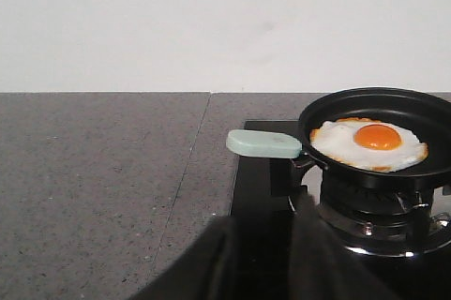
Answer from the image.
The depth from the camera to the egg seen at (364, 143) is 42.9 cm.
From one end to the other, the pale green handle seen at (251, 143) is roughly 6.2 cm.
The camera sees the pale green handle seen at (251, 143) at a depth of 35.7 cm.
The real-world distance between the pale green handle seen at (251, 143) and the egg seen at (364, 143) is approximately 12.5 cm.
